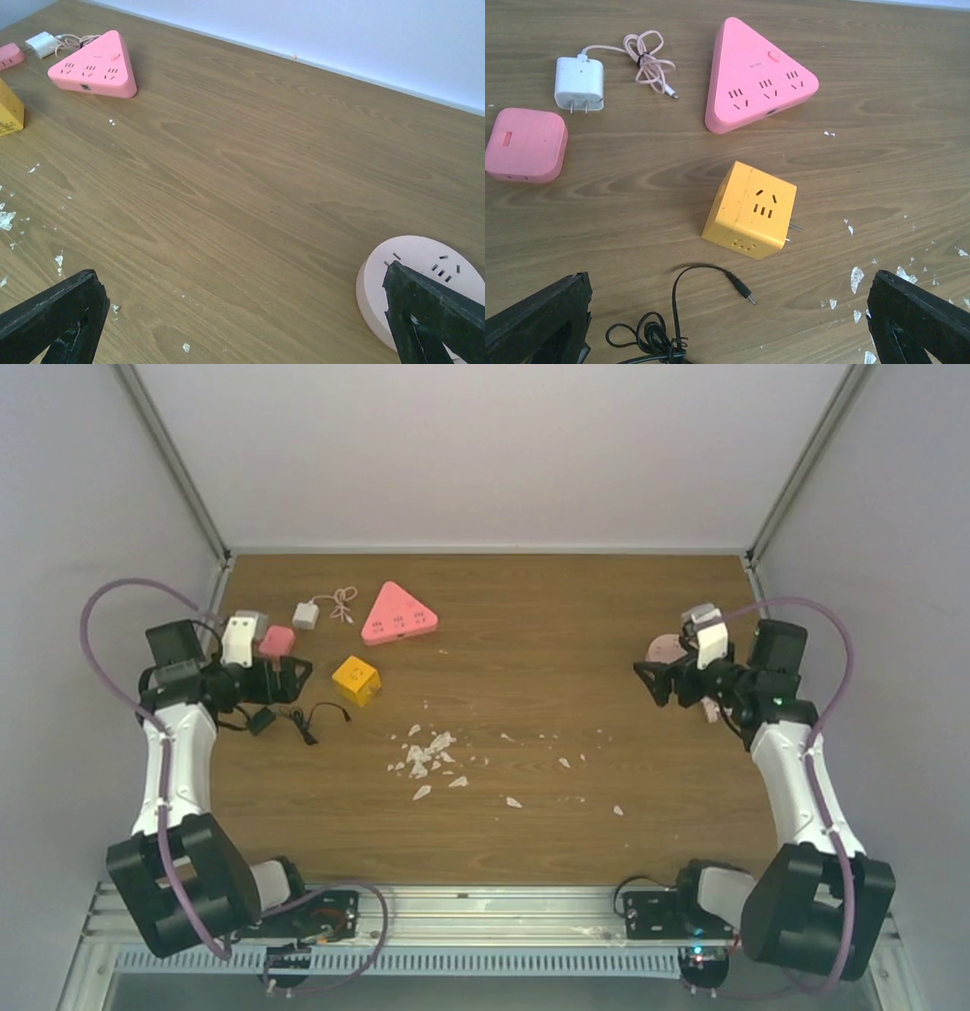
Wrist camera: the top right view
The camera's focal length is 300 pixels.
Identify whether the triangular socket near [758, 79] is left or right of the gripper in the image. Right.
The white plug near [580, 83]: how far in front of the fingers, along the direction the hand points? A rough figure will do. 221 mm.
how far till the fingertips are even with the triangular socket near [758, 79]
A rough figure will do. 276 mm.
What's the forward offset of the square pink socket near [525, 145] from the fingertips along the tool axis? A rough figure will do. 170 mm.
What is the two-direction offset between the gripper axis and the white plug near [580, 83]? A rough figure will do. Left: 139 mm, then up: 39 mm.
